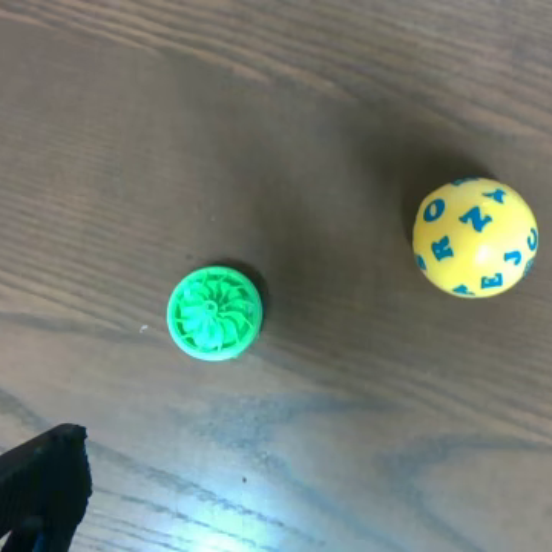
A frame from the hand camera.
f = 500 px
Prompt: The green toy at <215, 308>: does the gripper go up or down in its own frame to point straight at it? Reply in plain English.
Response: To aim directly at the green toy at <215, 308>, the end effector must shift, in its own frame, down.

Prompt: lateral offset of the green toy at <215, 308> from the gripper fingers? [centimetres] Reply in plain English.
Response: I need to move sideways to line up with the green toy at <215, 308>, and the move is 5.6 cm to the left.

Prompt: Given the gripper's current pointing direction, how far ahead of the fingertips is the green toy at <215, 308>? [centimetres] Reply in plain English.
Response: For the fingertips to be even with the green toy at <215, 308>, the arm must advance 16.4 cm.

